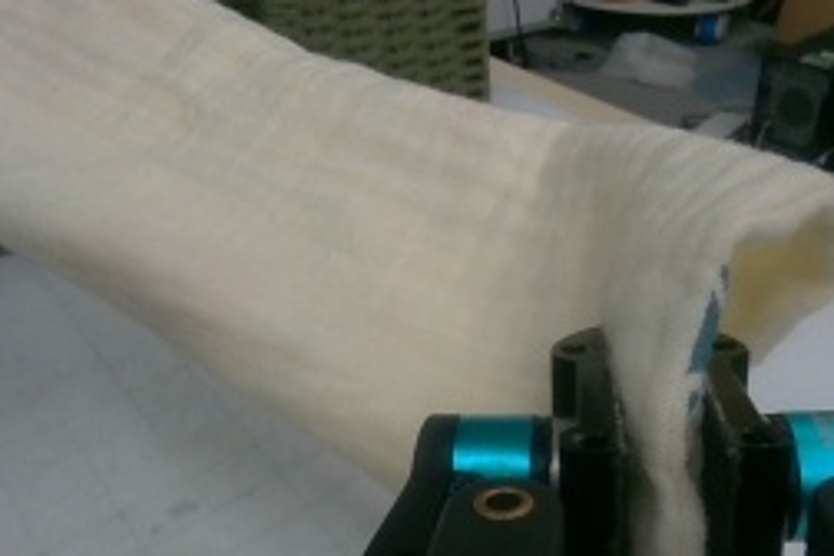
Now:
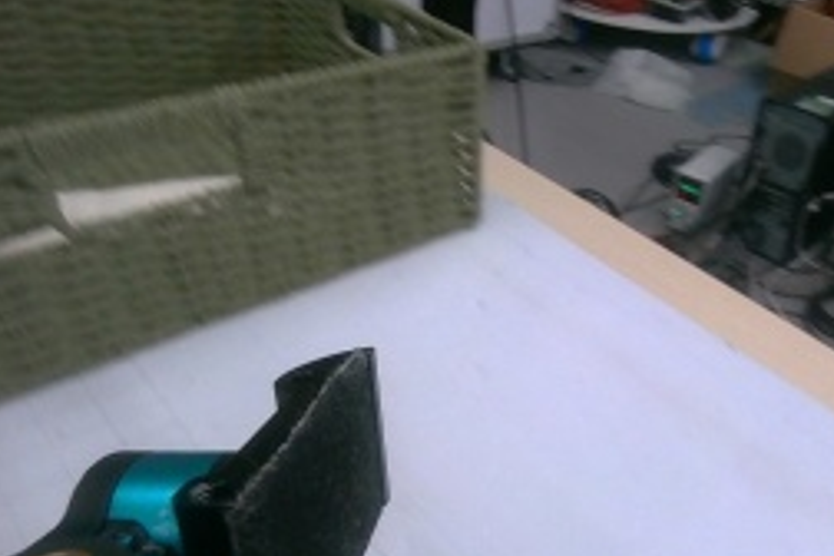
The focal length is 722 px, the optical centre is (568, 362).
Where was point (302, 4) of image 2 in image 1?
out of view
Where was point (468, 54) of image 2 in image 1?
out of view
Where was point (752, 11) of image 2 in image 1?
out of view
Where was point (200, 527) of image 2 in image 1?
on the gripper
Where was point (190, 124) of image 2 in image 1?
out of view
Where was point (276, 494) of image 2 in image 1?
on the gripper
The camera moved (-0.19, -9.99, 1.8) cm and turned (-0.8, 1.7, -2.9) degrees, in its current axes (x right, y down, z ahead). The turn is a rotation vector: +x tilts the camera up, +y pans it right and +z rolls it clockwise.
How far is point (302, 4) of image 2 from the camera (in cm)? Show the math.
Match in image 1: out of view, so can't triangulate
Depth by eye ~ 54.0 cm
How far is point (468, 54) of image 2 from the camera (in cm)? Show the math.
Match in image 1: out of view, so can't triangulate
Depth by eye ~ 41.8 cm
